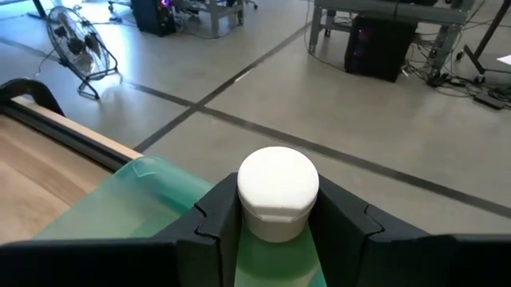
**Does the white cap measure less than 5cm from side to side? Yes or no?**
yes

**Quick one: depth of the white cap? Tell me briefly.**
Around 8.9cm.

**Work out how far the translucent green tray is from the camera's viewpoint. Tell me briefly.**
Depth: 25.2cm.

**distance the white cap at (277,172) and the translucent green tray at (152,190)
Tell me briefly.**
Close to 19.9cm.

